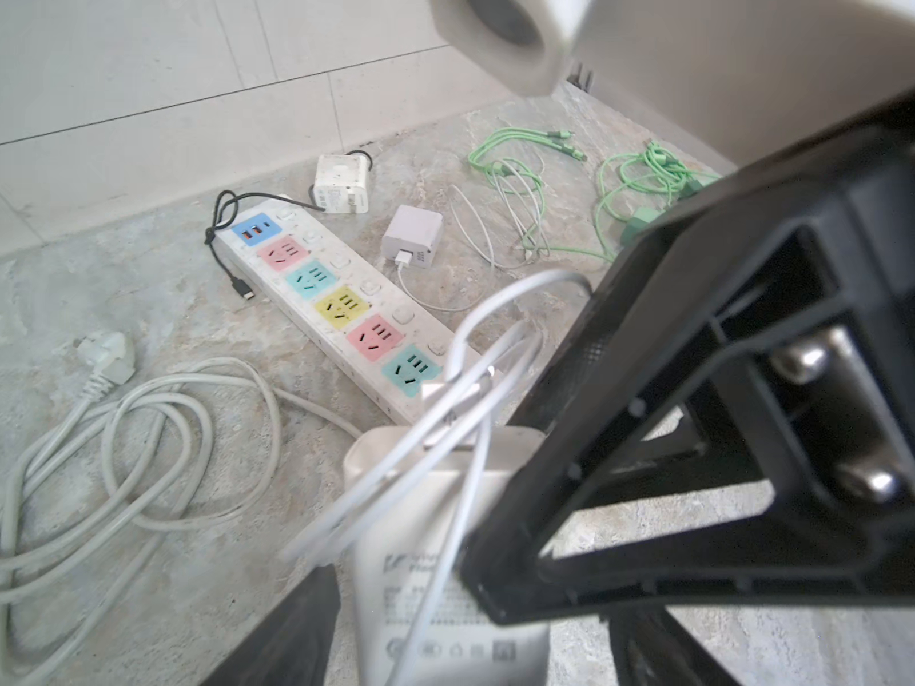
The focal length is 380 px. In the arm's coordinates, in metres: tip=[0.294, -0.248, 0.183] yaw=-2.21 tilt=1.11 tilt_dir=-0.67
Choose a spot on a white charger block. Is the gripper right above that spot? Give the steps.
White charger block: at (415, 230)
Spot straight below the gripper: (467, 586)
Error right in the picture ≈ -0.044 m
Error up in the picture ≈ 0.315 m
Picture right, in the arm's axes = (cos(yaw), sin(yaw)) = (cos(-2.21), sin(-2.21)) = (-0.597, -0.803)
Picture up, in the arm's axes = (-sin(yaw), cos(yaw)) = (0.803, -0.597)
Move = error right × picture right + error up × picture up = -0.044 × (-0.597, -0.803) + 0.315 × (0.803, -0.597) = (0.279, -0.153) m
Target = tip + move = (0.294, -0.248) + (0.279, -0.153) = (0.573, -0.401) m
Distance to move = √(0.279² + (-0.153)²) = 0.318 m
Lined up (within 0.02 m)? 0.318 ≥ 0.02, so no
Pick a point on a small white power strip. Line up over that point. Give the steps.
Small white power strip: at (381, 336)
Spot straight below the gripper: (467, 586)
Error right in the picture ≈ -0.061 m
Error up in the picture ≈ 0.186 m
Picture right, in the arm's axes = (cos(yaw), sin(yaw)) = (cos(-2.21), sin(-2.21)) = (-0.597, -0.803)
Picture up, in the arm's axes = (-sin(yaw), cos(yaw)) = (0.803, -0.597)
Move = error right × picture right + error up × picture up = -0.061 × (-0.597, -0.803) + 0.186 × (0.803, -0.597) = (0.186, -0.062) m
Target = tip + move = (0.294, -0.248) + (0.186, -0.062) = (0.480, -0.310) m
Distance to move = √(0.186² + (-0.062)²) = 0.196 m
Lined up before moving (within 0.02 m)? 0.196 ≥ 0.02, so no
